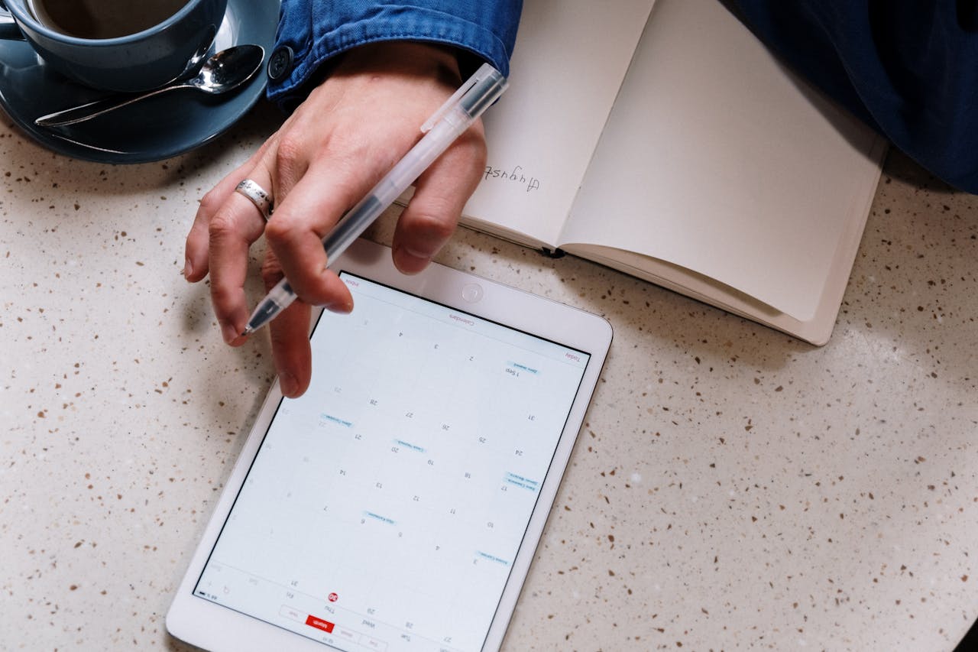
Can you estimate how wide the pen at pixel (396,177) actually is (centimetres)? A rough figure will do. Leave out the unit.
1

Measure longest side of the pen at pixel (396,177). (in centimetres) A rough figure will do. Leave out the unit.
15

How far is the silver teaspoon at pixel (205,80) from where the picture was taken (centimetres)? A rough figure will do. Leave out the unit.
52

how long is the silver teaspoon at pixel (205,80)
(in centimetres) A rough figure will do. Leave out the unit.
11

